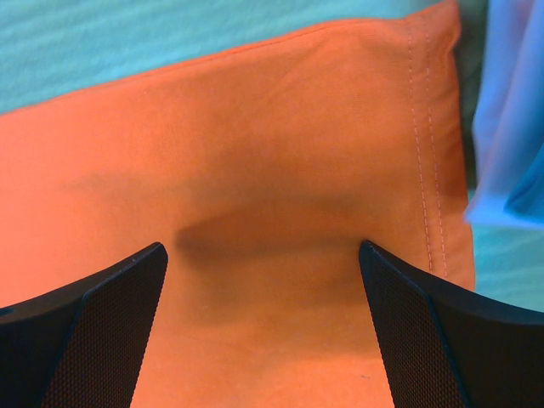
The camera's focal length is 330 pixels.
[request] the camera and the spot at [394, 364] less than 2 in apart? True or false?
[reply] false
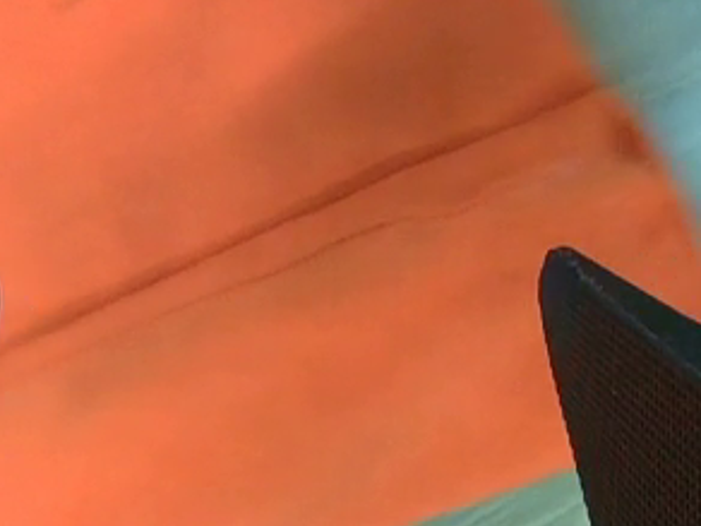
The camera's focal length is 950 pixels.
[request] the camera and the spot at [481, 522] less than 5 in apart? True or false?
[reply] false
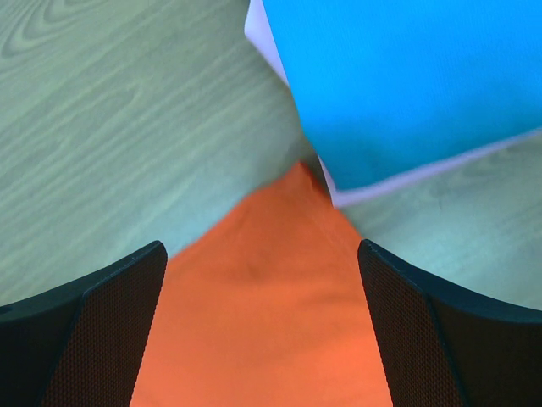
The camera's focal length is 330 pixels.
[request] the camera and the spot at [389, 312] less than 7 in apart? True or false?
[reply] true
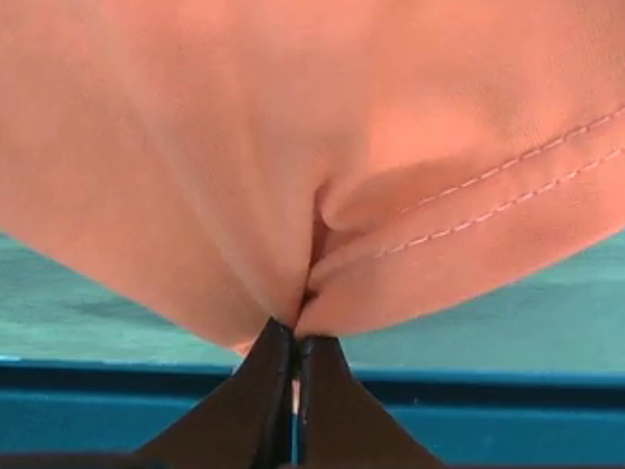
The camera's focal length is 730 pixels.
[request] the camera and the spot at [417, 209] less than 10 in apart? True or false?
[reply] true
